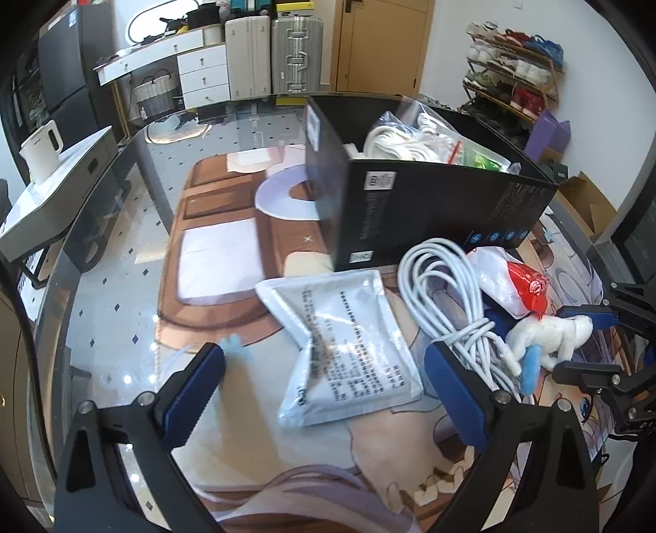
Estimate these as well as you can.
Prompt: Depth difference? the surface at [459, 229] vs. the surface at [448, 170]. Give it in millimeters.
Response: ~38 millimeters

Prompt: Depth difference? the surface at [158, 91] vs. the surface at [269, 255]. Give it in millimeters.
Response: ~985 millimeters

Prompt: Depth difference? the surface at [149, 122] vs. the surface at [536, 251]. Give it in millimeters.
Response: ~1151 millimeters

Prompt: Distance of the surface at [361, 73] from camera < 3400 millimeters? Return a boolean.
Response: true

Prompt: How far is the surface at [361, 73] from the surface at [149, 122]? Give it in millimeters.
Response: ~1900 millimeters

